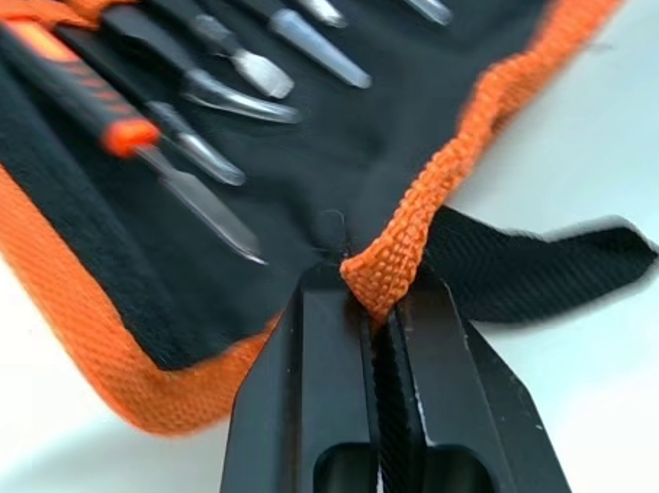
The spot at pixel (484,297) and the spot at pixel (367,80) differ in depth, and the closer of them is the spot at pixel (484,297).
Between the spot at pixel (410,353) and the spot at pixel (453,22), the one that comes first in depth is the spot at pixel (410,353).
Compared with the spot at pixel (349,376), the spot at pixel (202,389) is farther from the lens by 29 mm.
